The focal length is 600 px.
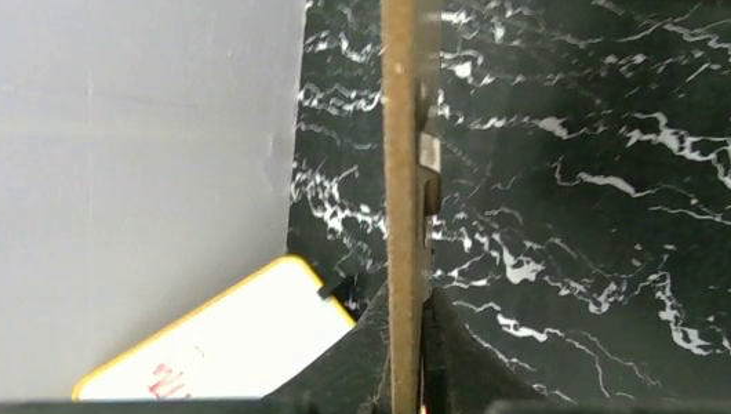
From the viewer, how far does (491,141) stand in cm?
52.5

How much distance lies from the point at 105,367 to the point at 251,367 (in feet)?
0.519

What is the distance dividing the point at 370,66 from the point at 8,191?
14.25 inches

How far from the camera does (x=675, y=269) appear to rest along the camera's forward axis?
40.7 cm

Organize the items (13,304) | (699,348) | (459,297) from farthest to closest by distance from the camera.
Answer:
(13,304) → (459,297) → (699,348)

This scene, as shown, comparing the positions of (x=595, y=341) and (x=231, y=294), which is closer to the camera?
(x=595, y=341)

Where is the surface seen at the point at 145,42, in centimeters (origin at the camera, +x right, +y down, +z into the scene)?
(-21.8, -16.4, 62.3)

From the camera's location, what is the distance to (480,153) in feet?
1.753

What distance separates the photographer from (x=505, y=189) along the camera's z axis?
515 mm

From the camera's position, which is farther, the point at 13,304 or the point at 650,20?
the point at 13,304

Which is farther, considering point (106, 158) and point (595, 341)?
point (106, 158)

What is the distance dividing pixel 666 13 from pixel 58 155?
0.545m

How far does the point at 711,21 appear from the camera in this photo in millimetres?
383

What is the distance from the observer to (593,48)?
1.468ft

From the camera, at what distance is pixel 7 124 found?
564 mm

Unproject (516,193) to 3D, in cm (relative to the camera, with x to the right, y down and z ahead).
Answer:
(13.1, -1.1, 50.7)

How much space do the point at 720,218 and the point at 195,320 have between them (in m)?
0.530

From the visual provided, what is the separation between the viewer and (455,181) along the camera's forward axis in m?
0.557

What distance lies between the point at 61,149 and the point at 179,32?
0.543 feet

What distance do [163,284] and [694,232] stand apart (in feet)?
1.785

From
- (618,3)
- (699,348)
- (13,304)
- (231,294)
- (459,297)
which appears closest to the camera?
(699,348)

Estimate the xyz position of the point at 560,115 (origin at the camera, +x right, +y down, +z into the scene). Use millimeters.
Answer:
(159, -74, 472)

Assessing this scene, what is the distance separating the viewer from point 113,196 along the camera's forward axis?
0.634 meters
